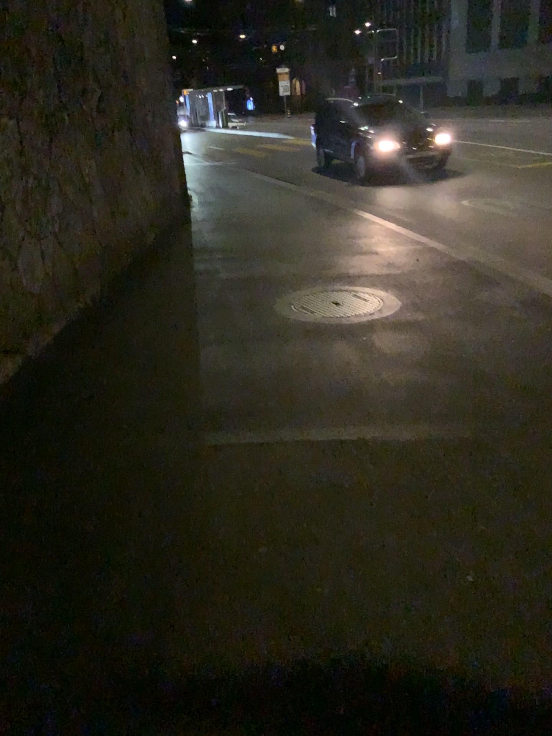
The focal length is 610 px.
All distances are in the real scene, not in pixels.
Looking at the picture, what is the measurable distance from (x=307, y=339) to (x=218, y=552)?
2.16 m

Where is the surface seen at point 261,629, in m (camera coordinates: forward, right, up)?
(1.83, -0.04, -0.81)

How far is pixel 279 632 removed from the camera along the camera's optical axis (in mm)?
1815

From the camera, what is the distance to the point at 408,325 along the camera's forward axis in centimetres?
430

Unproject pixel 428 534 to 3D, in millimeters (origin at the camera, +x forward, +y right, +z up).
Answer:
(2213, 555, -632)

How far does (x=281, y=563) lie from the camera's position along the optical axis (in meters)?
2.10

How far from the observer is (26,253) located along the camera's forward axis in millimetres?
4047

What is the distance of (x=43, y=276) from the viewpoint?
4.31m

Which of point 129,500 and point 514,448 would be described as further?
point 514,448

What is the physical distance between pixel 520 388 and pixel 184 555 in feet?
6.75

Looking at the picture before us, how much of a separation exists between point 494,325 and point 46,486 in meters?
3.05

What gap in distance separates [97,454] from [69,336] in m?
1.86

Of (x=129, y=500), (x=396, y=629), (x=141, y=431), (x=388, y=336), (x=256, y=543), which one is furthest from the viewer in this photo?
(x=388, y=336)

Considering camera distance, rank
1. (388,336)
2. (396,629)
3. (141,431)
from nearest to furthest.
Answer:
(396,629) → (141,431) → (388,336)

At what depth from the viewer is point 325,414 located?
10.3 feet

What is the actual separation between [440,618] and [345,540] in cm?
45

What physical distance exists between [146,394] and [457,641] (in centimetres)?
221

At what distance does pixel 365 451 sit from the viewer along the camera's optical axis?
2785 millimetres

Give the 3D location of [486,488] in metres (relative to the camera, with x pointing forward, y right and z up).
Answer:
(2.46, 0.85, -0.52)

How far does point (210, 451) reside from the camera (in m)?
2.85

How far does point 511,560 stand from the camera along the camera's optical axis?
6.82 ft
